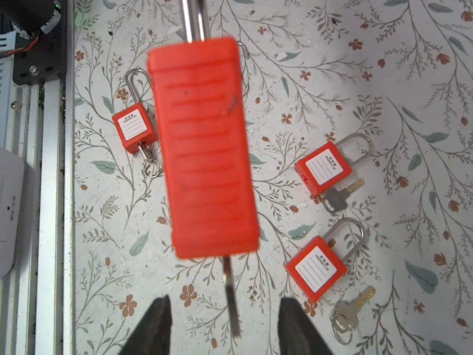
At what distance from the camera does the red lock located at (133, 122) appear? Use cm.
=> 32.3
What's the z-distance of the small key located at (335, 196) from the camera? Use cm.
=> 29.6
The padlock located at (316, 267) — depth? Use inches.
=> 10.2
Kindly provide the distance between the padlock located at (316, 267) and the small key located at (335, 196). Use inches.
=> 3.0
